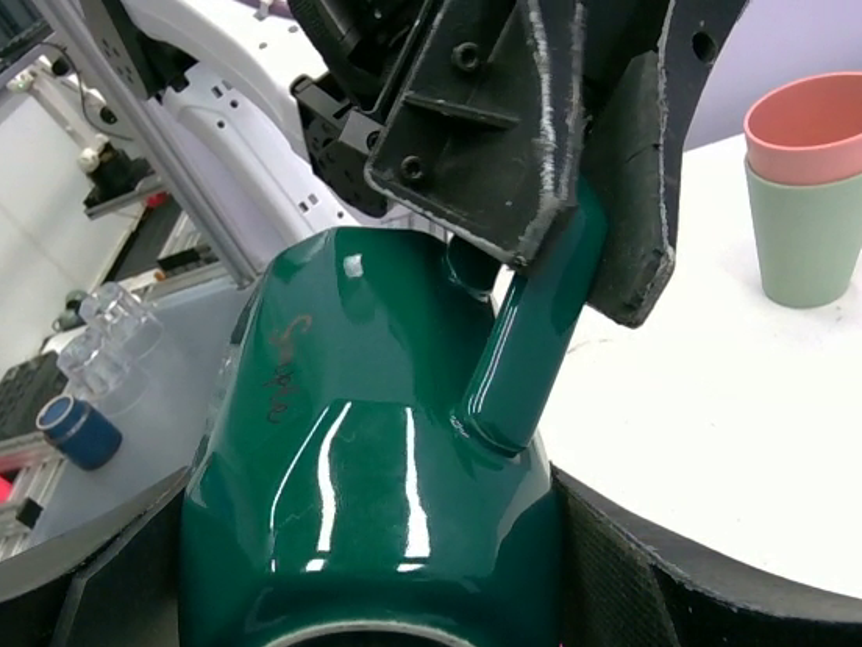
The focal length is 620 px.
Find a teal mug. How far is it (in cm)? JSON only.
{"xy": [370, 582], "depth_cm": 9.1}
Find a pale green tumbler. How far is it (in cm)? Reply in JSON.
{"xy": [808, 225], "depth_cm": 43.5}
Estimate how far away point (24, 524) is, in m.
0.727
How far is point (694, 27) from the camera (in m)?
0.141
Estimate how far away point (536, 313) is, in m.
0.111
